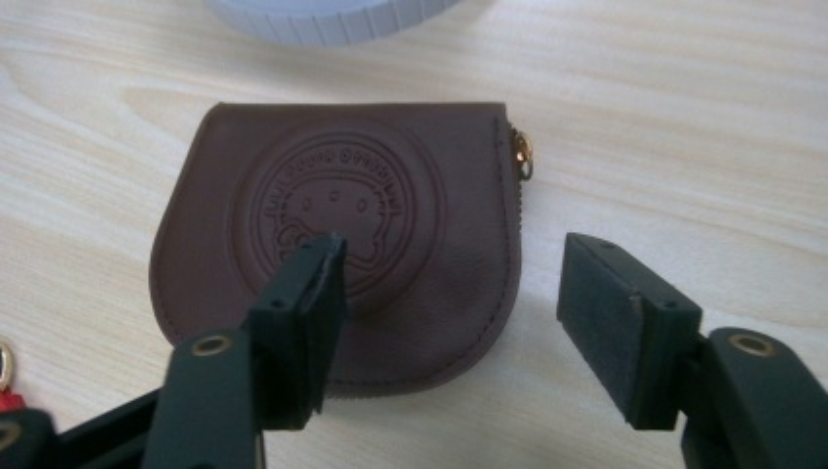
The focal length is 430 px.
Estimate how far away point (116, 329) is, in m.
0.148
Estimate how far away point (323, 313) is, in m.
0.077
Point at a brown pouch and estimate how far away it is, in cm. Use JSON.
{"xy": [397, 174], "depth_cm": 12.0}
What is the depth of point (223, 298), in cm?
11.3
